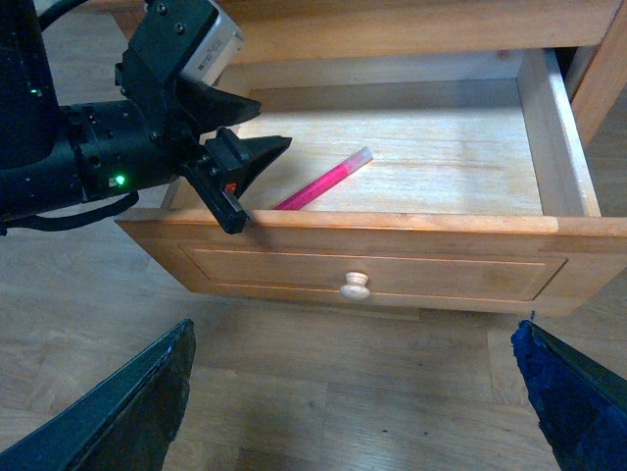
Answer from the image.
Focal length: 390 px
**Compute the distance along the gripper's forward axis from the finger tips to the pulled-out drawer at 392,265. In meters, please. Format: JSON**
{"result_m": 0.174}

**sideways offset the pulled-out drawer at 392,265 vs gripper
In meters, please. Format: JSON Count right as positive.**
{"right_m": 0.051}

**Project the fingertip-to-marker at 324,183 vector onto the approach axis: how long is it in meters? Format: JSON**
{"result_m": 0.303}

